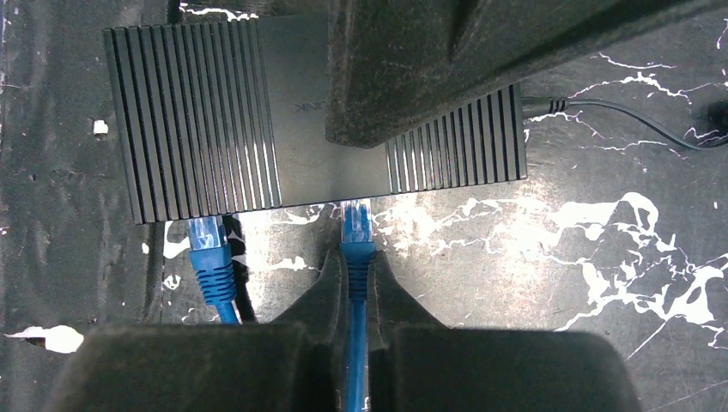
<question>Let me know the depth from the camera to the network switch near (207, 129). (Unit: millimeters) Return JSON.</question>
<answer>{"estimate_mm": 121}</answer>
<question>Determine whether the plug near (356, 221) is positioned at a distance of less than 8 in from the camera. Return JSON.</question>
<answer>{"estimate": true}</answer>
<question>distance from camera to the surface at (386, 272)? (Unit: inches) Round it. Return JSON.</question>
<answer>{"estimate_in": 5}</answer>
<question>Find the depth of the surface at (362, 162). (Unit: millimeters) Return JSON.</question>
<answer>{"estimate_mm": 127}</answer>
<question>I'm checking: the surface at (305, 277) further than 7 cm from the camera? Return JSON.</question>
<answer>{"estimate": true}</answer>
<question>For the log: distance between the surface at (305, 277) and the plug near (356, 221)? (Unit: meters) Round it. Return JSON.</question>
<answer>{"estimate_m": 0.03}</answer>
